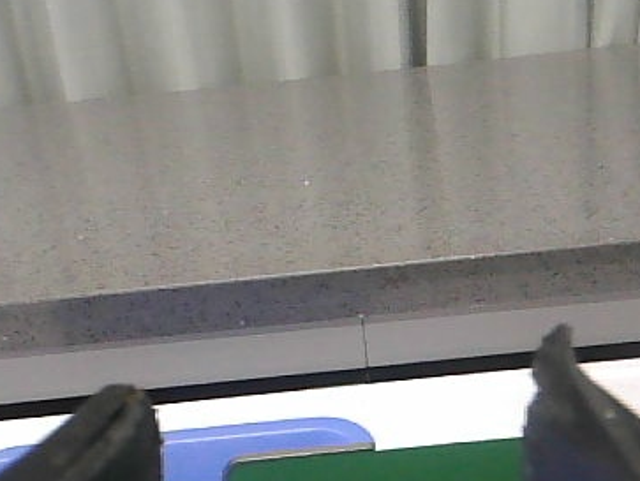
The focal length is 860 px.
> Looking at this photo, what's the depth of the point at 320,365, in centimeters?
64.5 centimeters
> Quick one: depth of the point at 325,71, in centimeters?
121.1 centimeters
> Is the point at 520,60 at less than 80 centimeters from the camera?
No
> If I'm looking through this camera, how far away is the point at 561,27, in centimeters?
116.1 centimeters
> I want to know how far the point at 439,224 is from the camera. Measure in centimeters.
66.2 centimeters
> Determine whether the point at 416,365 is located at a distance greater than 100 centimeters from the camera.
No
